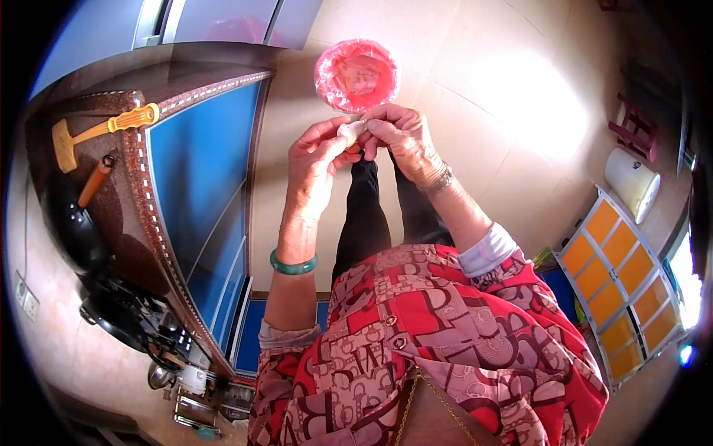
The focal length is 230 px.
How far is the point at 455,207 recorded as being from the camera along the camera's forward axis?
26.9cm

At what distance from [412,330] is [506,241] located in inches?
7.23

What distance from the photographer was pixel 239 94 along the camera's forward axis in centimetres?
58.3

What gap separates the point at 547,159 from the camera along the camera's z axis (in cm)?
99.5

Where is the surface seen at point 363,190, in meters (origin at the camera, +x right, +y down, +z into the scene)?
(0.020, -0.113, 0.797)

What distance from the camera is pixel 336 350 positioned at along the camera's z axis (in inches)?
7.97

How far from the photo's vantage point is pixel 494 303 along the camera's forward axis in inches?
7.23

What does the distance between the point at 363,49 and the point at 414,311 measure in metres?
0.687

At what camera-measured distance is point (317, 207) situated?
282 mm

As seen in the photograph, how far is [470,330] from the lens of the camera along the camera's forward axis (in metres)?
0.170

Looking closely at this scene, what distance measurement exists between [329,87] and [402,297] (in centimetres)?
64.8

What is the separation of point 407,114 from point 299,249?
0.210 metres

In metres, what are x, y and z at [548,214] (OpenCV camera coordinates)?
(1.469, -0.061, 1.312)

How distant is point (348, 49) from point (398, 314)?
70.1cm

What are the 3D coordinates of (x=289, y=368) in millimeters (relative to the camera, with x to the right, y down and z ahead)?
(-81, 172, 221)

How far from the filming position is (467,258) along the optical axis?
11.33 inches

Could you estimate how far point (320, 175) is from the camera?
0.839ft

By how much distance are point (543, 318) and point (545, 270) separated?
2.265 m
